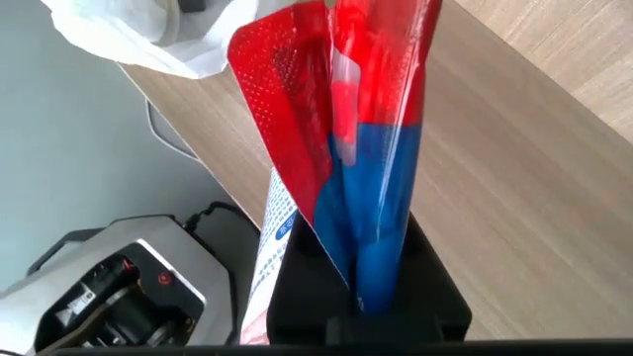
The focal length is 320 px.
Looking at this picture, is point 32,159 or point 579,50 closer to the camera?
point 579,50

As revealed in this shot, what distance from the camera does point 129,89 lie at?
123.8 centimetres

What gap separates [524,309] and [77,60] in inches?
62.91

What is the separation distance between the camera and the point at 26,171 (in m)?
1.098

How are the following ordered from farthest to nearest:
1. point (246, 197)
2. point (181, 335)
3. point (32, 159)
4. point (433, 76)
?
1. point (32, 159)
2. point (181, 335)
3. point (433, 76)
4. point (246, 197)

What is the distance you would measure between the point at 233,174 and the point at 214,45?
0.184 meters

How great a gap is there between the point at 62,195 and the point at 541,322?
52.08 inches

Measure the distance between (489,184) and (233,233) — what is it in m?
0.845

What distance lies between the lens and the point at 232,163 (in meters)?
0.410

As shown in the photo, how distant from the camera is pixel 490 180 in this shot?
43.8cm

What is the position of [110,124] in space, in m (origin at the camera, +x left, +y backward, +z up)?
(0.754, -1.183, 0.190)

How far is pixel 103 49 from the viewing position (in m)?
0.395

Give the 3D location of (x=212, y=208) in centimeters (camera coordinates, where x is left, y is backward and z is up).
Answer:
(34.6, -108.6, -10.8)

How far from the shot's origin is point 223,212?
3.620 ft

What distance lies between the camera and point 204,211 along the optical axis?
1.089 m

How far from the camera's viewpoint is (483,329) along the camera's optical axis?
14.70 inches

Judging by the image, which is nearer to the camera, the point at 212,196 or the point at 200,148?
the point at 200,148

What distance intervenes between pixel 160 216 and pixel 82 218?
0.908 feet

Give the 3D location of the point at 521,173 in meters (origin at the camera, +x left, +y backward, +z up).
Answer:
(-0.284, -0.446, 0.003)

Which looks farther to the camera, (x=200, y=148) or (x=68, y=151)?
(x=68, y=151)

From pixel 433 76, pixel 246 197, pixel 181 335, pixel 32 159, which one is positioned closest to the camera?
pixel 246 197

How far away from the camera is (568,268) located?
40.8 centimetres

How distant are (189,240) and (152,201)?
21.5cm
